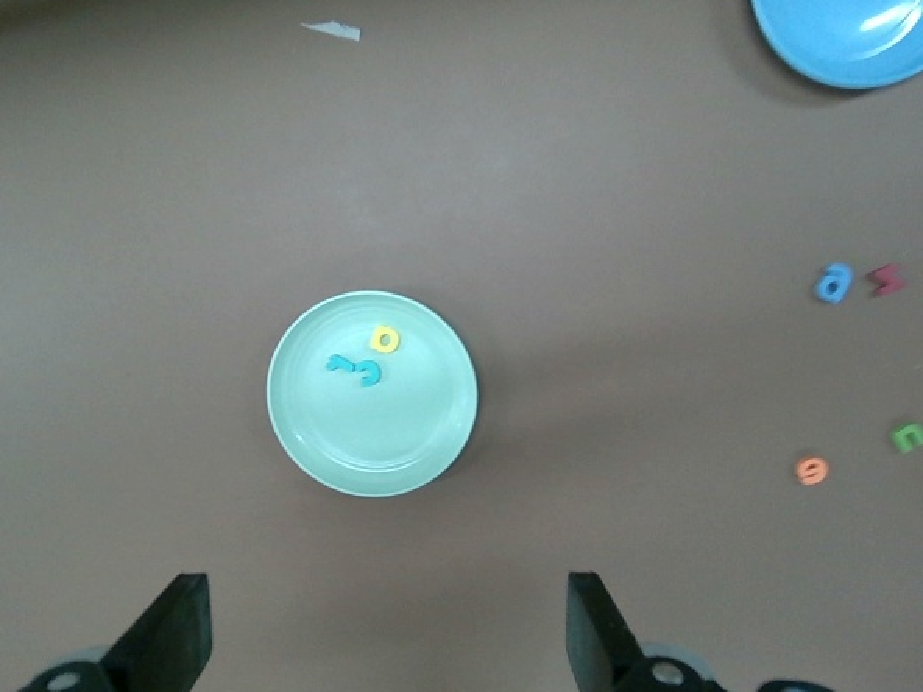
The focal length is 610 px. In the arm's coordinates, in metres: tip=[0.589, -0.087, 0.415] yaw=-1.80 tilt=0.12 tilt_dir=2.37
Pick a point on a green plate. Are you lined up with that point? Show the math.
Green plate: pixel (378, 438)
Spot straight below the gripper: (444, 341)
Error right in the image ~ -0.067 m
Error up in the image ~ -0.097 m
Image right, in the arm's axes = (cos(yaw), sin(yaw)) = (cos(-1.80), sin(-1.80)) = (-0.227, -0.974)
Image up, in the arm's axes = (-sin(yaw), cos(yaw)) = (0.974, -0.227)
Move = error right * image right + error up * image up = -0.067 * (-0.227, -0.974) + (-0.097) * (0.974, -0.227) = (-0.079, 0.087) m
Goal = tip + move = (0.589, -0.087) + (-0.079, 0.087) = (0.510, 0.000) m
Length of the move = sqrt((-0.079)**2 + 0.087**2) = 0.118 m
Lined up (within 0.02 m)? 0.118 >= 0.02, so no
